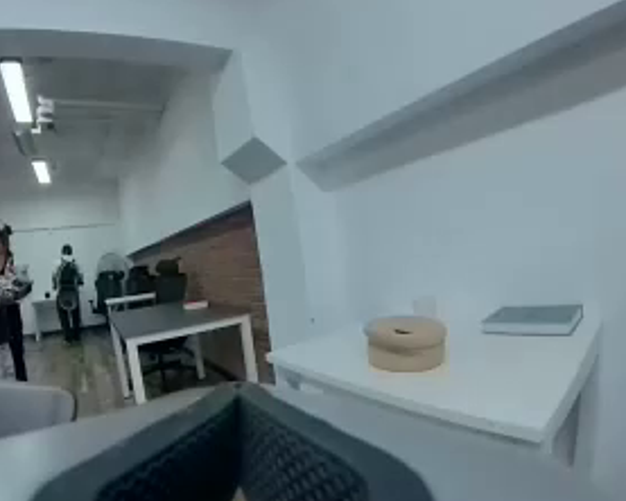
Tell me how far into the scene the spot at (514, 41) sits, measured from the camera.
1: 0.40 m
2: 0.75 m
2
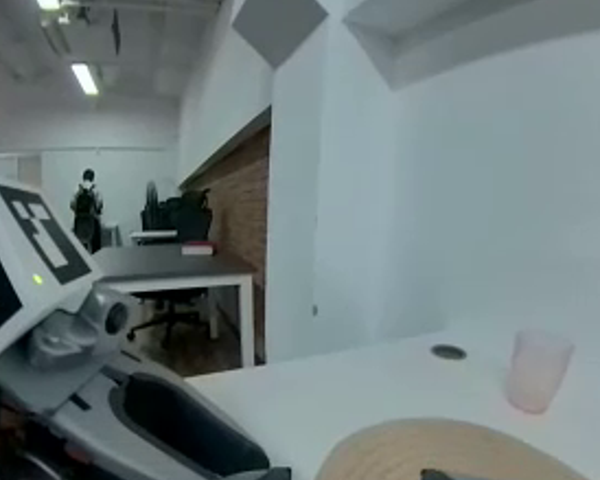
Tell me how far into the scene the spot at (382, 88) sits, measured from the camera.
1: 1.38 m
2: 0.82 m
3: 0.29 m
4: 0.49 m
2
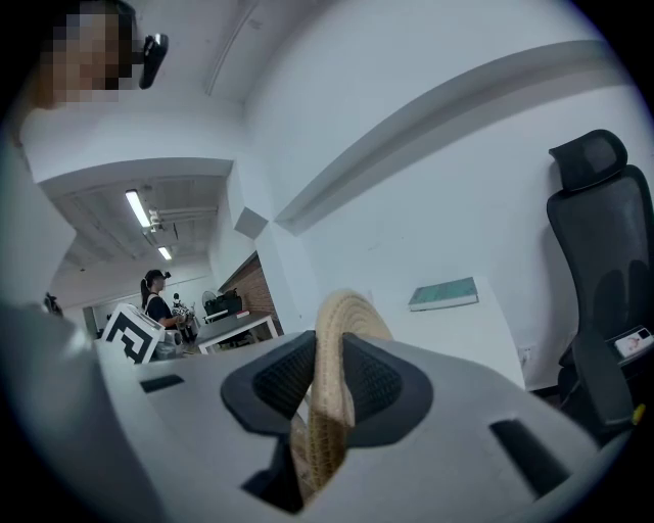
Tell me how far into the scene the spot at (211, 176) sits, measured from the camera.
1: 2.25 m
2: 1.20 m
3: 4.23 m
1
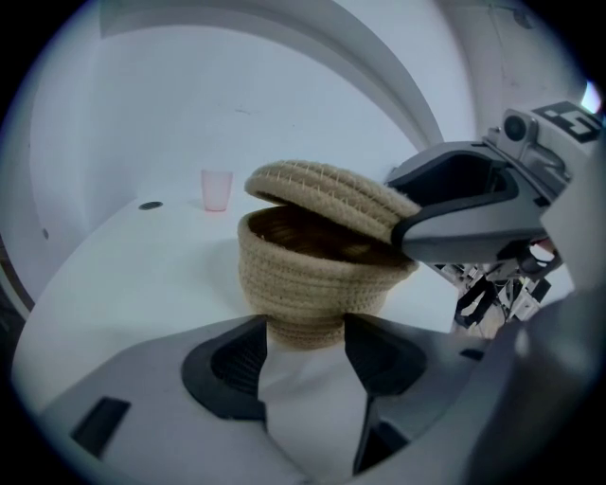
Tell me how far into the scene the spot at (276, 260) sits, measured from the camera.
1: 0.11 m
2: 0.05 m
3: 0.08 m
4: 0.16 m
3
